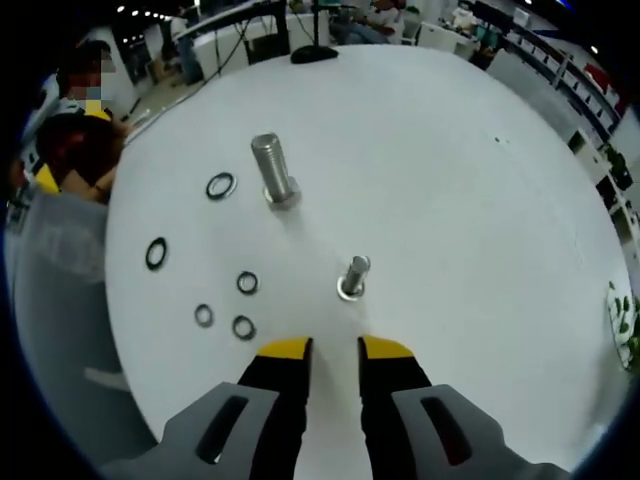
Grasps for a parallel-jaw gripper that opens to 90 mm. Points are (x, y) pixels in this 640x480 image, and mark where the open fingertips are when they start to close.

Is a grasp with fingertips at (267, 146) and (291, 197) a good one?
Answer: Yes

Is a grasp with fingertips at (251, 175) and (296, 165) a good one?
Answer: Yes

